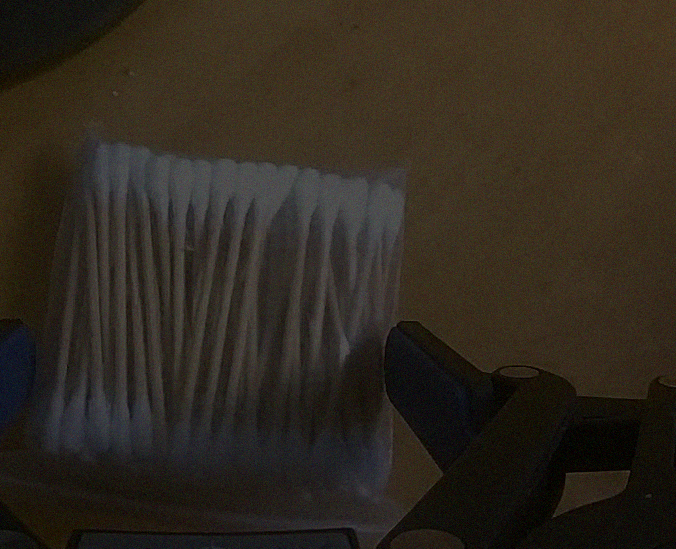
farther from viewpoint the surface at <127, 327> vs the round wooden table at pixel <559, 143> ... round wooden table at pixel <559, 143>
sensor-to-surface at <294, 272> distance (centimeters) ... 15.7
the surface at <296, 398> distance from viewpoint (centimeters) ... 15.1
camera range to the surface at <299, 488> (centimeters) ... 14.7
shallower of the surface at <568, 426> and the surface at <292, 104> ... surface at <568, 426>
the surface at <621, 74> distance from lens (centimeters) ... 21.8
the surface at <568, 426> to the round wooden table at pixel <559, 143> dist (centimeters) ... 12.7
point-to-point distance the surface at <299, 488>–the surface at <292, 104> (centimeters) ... 10.4
